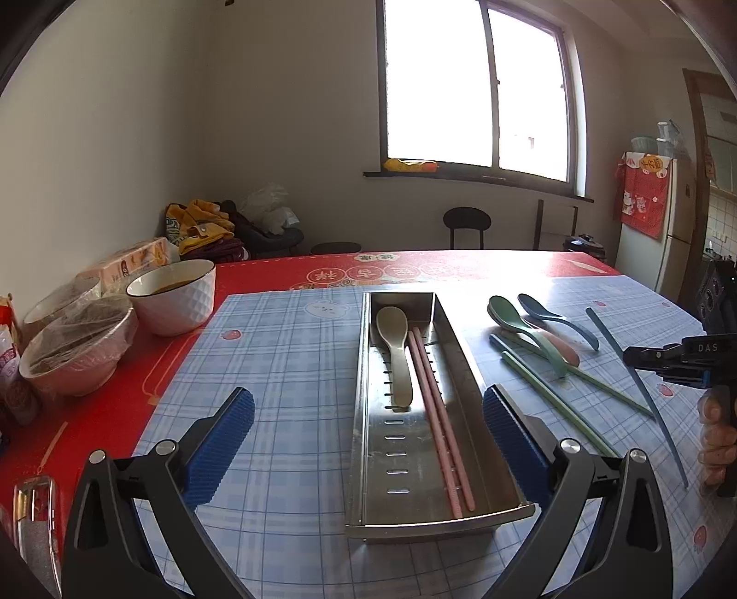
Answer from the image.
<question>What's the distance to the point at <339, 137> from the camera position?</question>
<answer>Approximately 114.2 centimetres</answer>
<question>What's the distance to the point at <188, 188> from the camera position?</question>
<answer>Approximately 94.6 centimetres</answer>
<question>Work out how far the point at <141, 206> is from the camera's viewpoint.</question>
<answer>Approximately 64.5 centimetres</answer>
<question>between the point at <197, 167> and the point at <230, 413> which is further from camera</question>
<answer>The point at <197, 167></answer>
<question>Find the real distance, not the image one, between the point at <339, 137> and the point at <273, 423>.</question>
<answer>Approximately 127.9 centimetres</answer>
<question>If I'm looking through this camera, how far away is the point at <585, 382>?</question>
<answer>Approximately 22.9 centimetres</answer>
